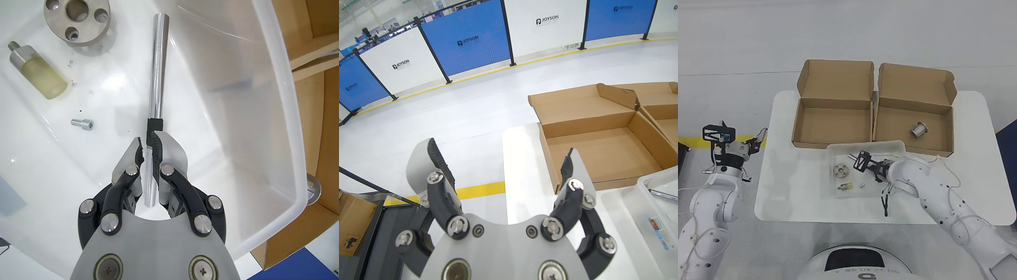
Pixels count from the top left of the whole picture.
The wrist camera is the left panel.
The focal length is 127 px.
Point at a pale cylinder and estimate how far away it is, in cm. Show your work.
Pixel: (40, 73)
Endpoints: (25, 78), (44, 59)
Size in the image = sqrt((44 - 25)^2 + (78 - 59)^2) = 27 px
True size: about 2.5 cm
Distance = focal length * true size / size in the image = 127 * 2.5 / 27 = 11.8 cm
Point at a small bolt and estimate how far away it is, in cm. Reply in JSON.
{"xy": [83, 123], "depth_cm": 14.5}
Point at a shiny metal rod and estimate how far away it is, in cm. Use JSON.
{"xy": [159, 66], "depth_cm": 14.0}
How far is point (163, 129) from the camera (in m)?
0.168
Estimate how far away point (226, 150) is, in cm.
19.4
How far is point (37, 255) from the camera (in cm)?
18.4
